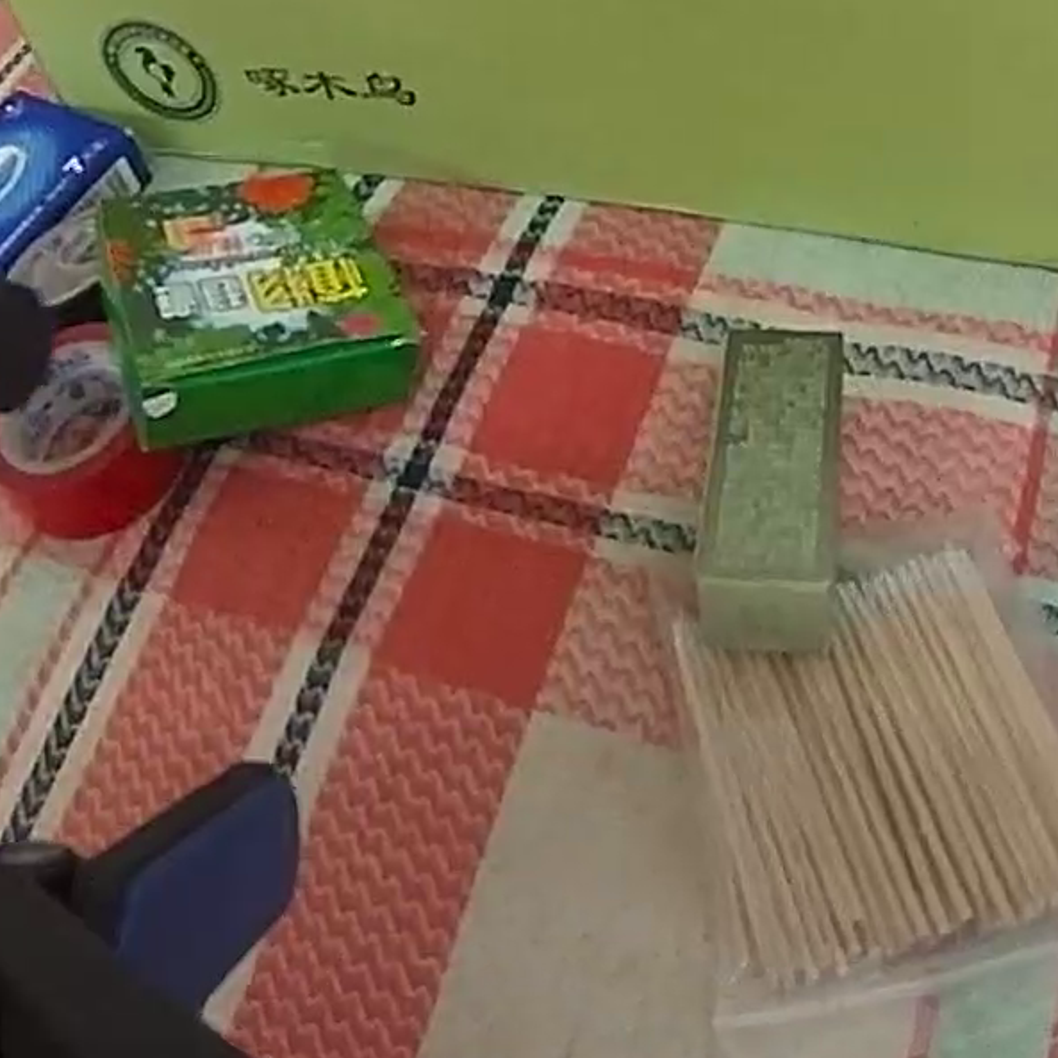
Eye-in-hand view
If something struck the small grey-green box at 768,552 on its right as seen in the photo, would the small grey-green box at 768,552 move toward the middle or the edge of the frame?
The middle
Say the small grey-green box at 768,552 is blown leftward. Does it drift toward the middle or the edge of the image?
The middle
